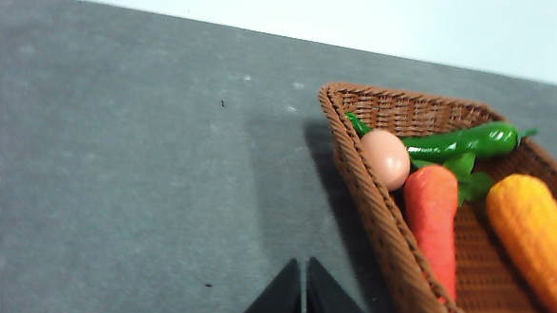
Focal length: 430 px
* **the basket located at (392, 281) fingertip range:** 15.5 cm
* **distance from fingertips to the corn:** 23.5 cm
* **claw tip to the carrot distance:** 19.7 cm
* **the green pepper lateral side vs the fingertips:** Right
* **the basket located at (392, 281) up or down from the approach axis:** Down
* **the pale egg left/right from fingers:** Right 6.4 cm
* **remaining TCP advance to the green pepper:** 28.1 cm
